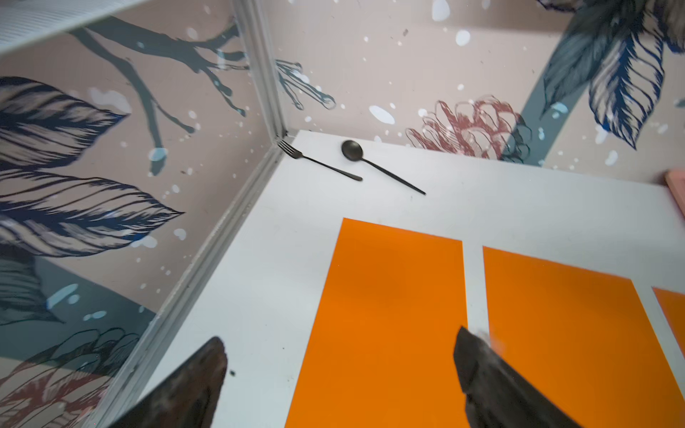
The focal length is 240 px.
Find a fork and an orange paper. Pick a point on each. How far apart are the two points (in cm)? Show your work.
Fork: pixel (286, 147), depth: about 55.7 cm
Orange paper: pixel (379, 372), depth: about 30.4 cm
Offset across the image: about 36.9 cm
Depth offset = 55.7 - 30.4 = 25.3 cm
Distance = sqrt(offset across the image^2 + depth offset^2) = sqrt(36.9^2 + 25.3^2) = 44.7 cm
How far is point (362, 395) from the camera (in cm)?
29.1
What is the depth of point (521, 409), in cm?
6.4
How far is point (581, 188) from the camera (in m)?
0.47
